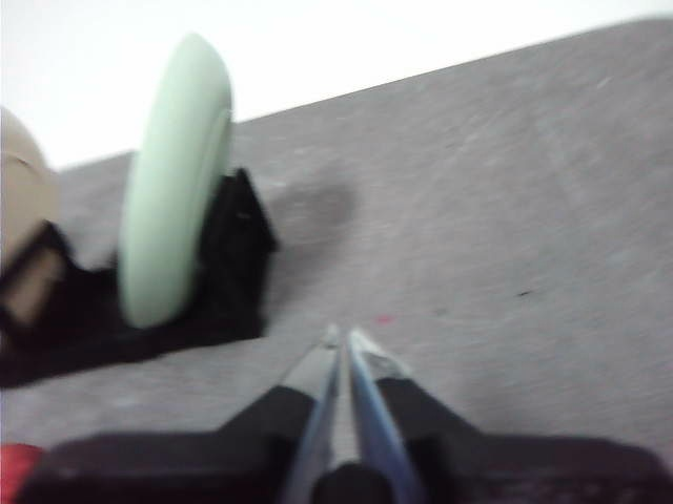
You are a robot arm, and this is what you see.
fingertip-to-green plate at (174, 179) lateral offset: 3.4 in to the left
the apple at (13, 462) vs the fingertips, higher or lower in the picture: lower
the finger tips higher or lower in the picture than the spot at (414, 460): higher
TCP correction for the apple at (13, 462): 5.7 in to the left, 3.5 in down
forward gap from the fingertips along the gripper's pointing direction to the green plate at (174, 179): 4.9 in
